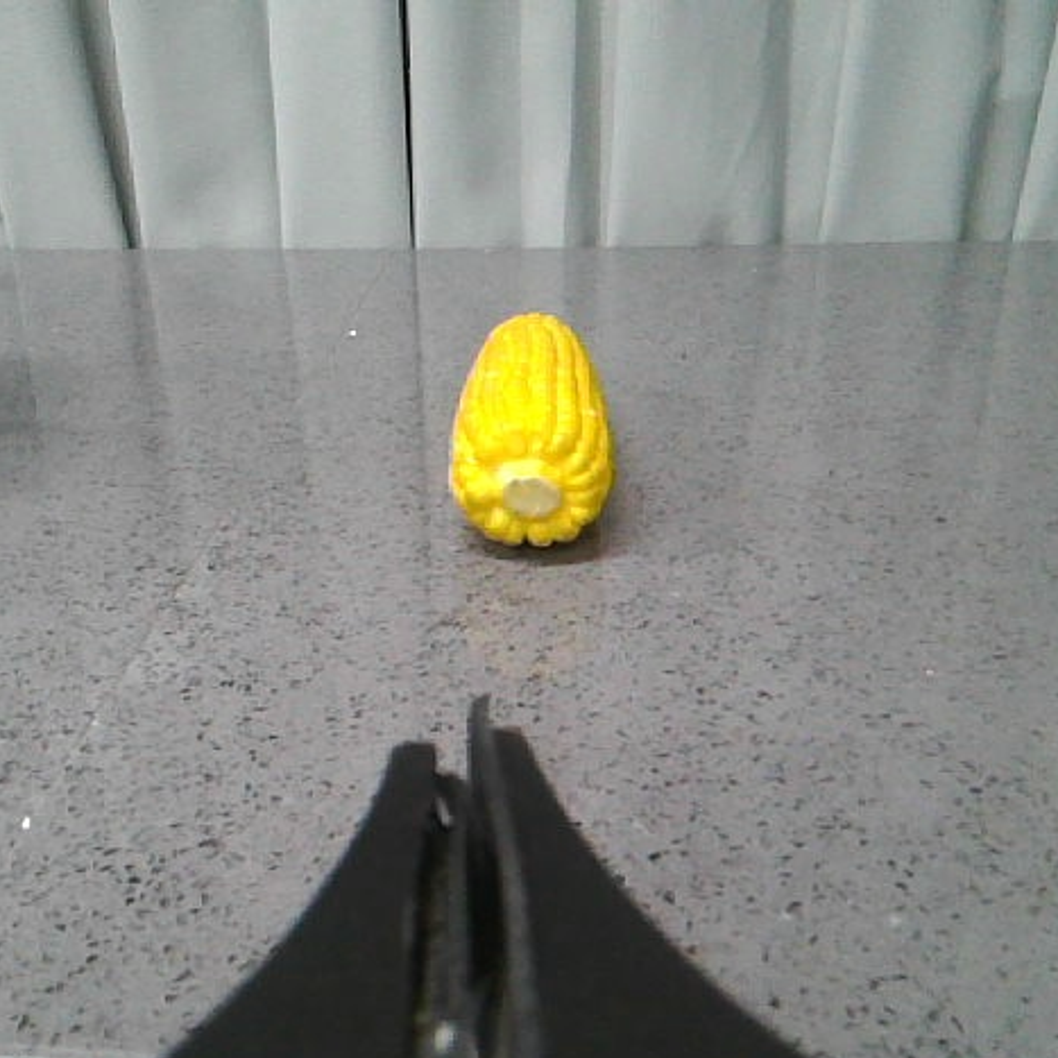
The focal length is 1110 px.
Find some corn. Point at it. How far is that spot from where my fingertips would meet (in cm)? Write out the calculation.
Where the fingertips would meet: at (470, 823), depth ~ 11.7 cm
Corn: at (531, 427), depth ~ 33.3 cm
Forward = object depth - fingertip depth = 33.3 - 11.7 = 21.6 cm
Right of the fingertips ~ 2.4 cm
Down from the fingertips ~ -5.9 cm
Straight-line distance = sqrt(forward**2 + right**2 + down**2) = sqrt(21.6**2 + 2.4**2 + (-5.9)**2) = 22.5 cm
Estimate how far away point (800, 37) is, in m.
0.69
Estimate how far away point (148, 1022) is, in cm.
19.7
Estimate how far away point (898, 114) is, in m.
0.69
